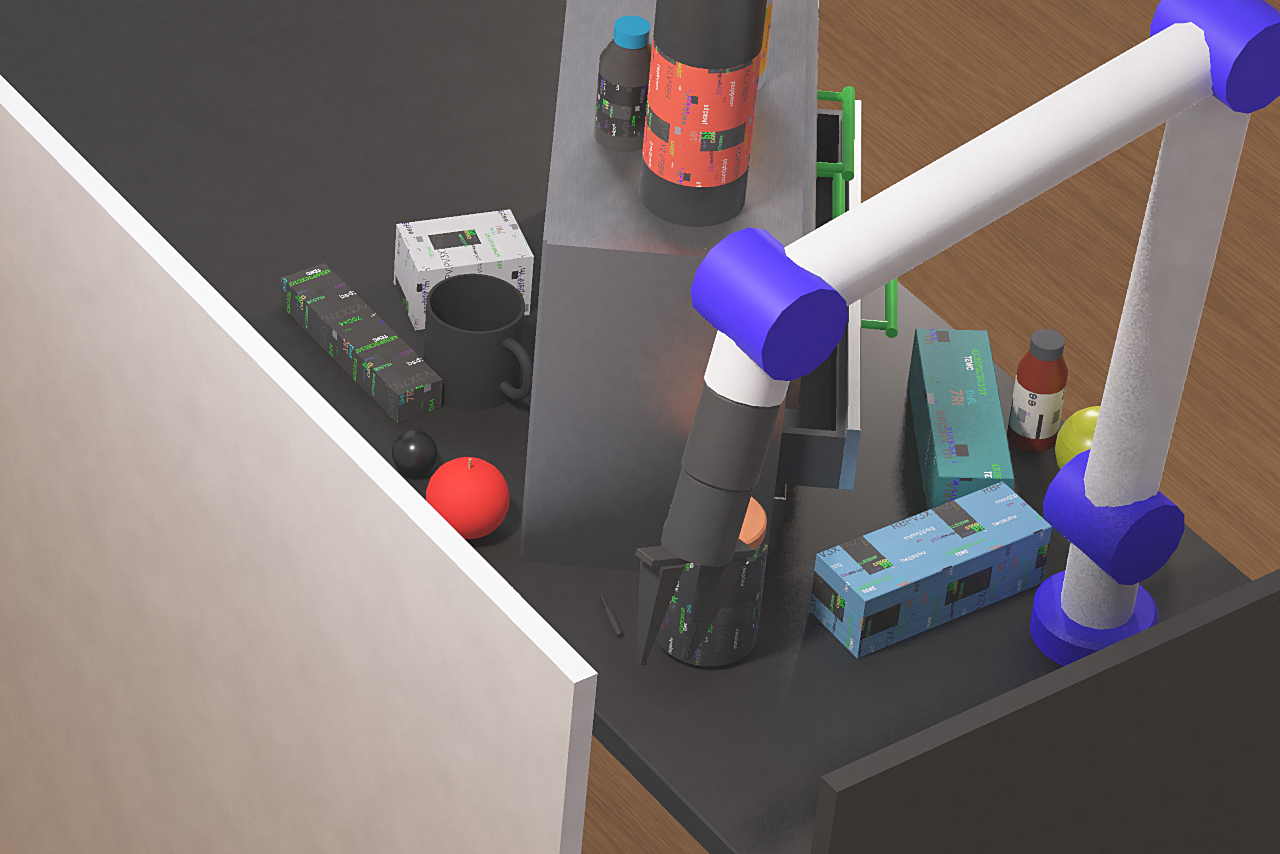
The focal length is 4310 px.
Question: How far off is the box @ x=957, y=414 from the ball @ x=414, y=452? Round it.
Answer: approx 0.5 m

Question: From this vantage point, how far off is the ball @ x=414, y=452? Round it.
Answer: I'd say 3.8 m.

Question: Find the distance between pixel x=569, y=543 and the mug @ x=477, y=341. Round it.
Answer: About 0.2 m.

